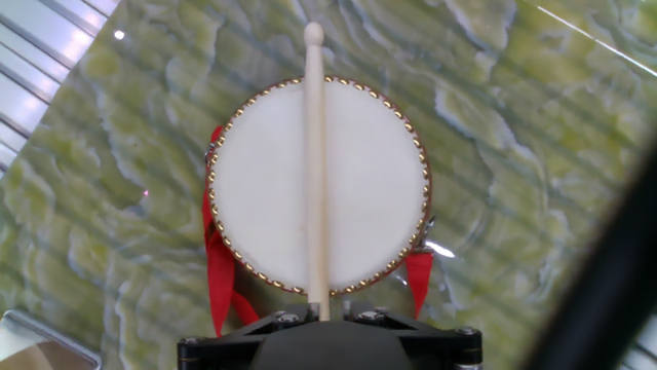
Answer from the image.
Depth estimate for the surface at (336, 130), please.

34 centimeters

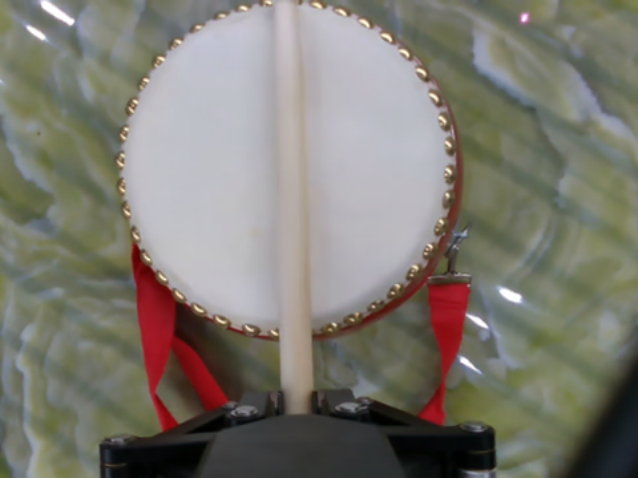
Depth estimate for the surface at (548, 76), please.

38 centimeters

